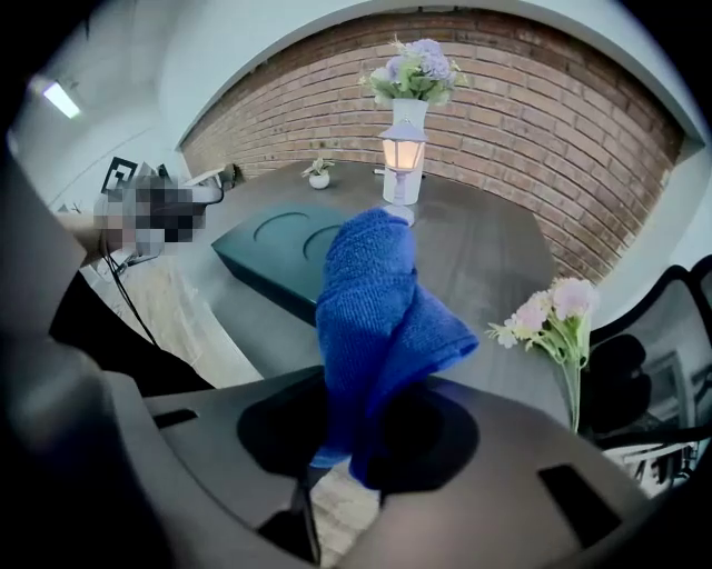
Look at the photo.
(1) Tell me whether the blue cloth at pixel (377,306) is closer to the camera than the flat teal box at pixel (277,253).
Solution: yes
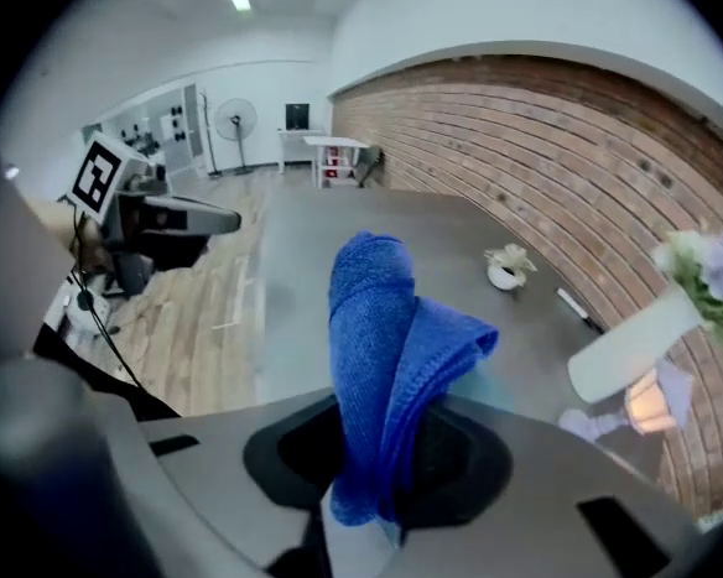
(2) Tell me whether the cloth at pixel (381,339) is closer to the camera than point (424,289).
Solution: yes
